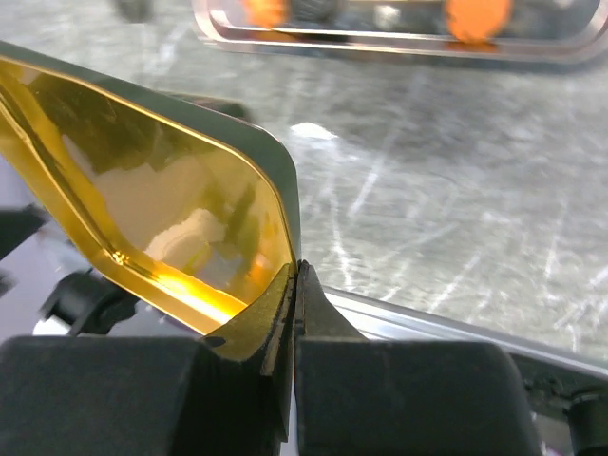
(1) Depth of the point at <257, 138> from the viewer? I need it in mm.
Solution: 125
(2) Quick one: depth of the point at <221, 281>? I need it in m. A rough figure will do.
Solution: 0.23
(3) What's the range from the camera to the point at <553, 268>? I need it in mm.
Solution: 334
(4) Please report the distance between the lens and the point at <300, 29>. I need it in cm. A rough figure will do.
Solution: 33
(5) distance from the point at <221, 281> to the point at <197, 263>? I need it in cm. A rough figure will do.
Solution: 2
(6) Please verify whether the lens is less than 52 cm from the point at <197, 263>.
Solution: Yes.
